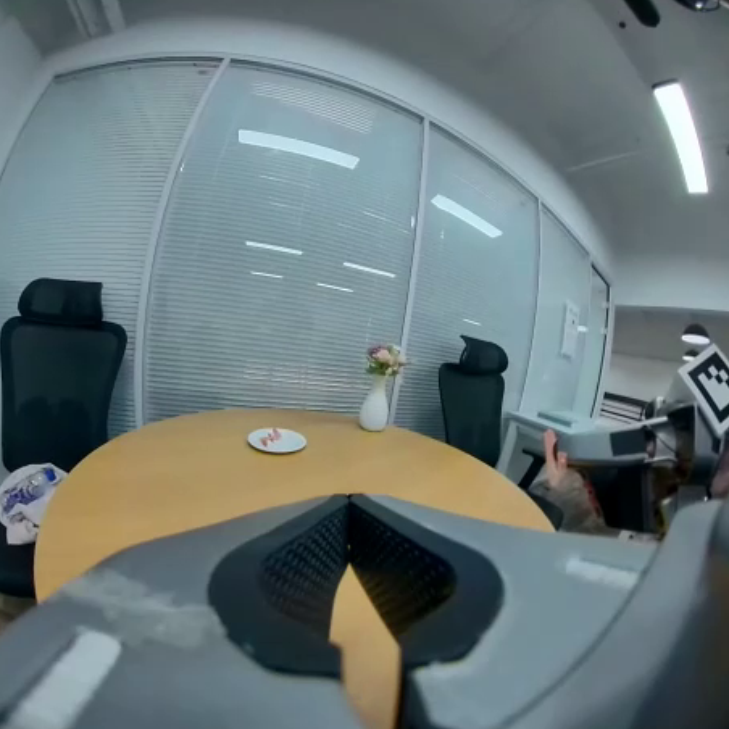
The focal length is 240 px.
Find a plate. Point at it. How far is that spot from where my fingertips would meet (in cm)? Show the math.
Where the fingertips would meet: at (354, 479), depth ≈ 11.0 cm
Plate: at (276, 442), depth ≈ 60.2 cm
Forward = object depth - fingertip depth = 60.2 - 11.0 = 49.2 cm
Right of the fingertips ≈ -16.4 cm
Down from the fingertips ≈ 14.1 cm
Distance = √(forward² + right² + down²) = √(49.2² + (-16.4)² + 14.1²) = 53.7 cm
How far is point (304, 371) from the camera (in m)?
0.98
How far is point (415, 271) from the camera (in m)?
1.05
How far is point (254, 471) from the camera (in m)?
0.47
